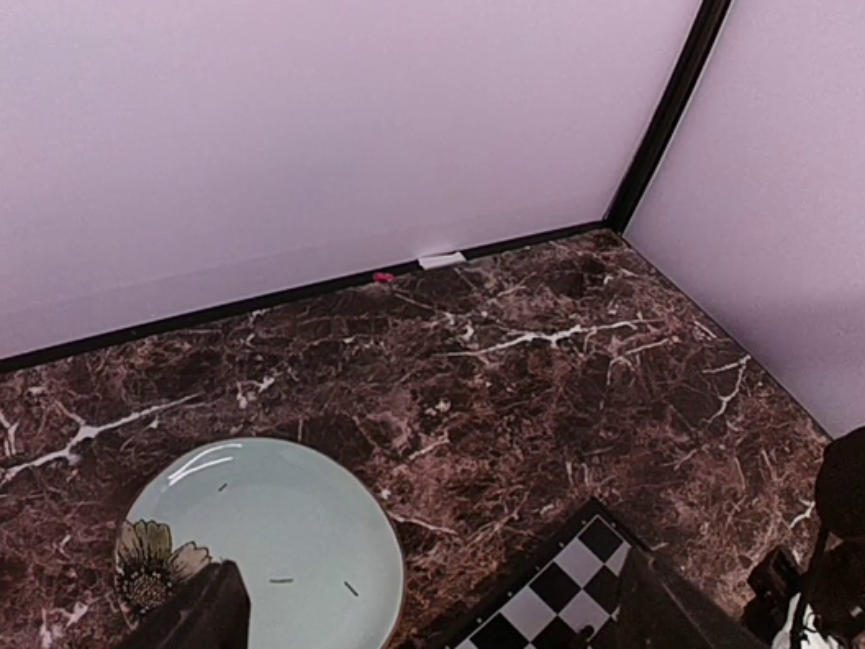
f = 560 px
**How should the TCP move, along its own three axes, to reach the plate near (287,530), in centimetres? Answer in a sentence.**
Measured from the fingertips in the gripper frame, the plate near (287,530) lies 9.8 cm left, 21.6 cm down and 20.6 cm forward.

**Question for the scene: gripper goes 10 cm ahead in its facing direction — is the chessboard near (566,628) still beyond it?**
yes

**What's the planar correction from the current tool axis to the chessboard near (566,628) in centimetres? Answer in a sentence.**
To line the gripper up with the chessboard near (566,628), it should move 10.1 cm right and 27.1 cm down.

